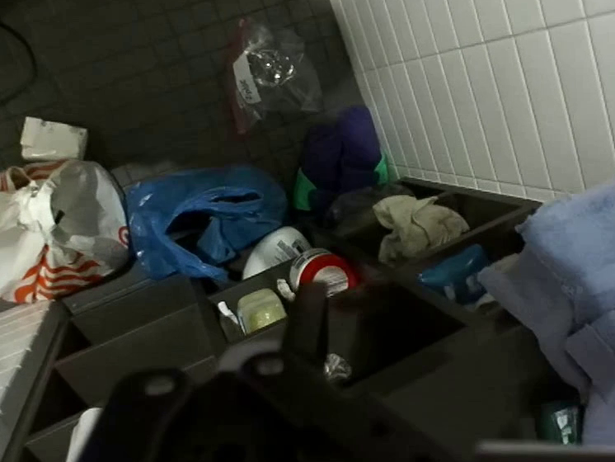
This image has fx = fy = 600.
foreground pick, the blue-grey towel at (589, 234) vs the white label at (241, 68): The blue-grey towel.
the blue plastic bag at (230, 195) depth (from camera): 116.9 cm.
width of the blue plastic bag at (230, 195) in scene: 31.6 cm.
